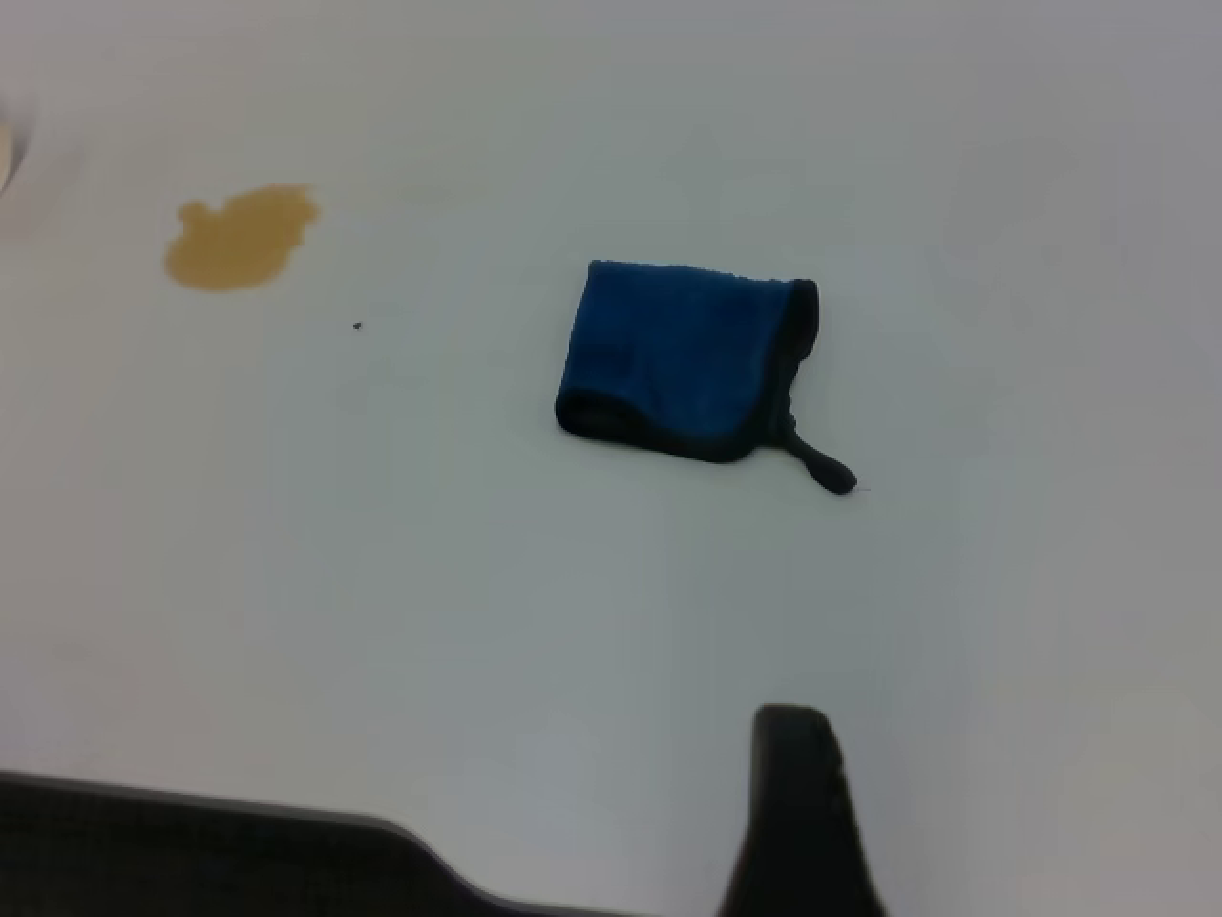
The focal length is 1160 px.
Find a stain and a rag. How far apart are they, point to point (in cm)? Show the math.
Stain: pixel (237, 234), depth ≈ 61.7 cm
Rag: pixel (688, 365), depth ≈ 55.7 cm
Gap in the image plane ≈ 24.5 cm
Depth gap = 61.7 − 55.7 = 6.0 cm
Total distance = √(gap in the image plane² + depth gap²) = √(24.5² + 6.0²) = 25.2 cm
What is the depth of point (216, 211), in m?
0.63
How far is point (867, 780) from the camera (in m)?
0.47
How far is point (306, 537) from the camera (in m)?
0.52
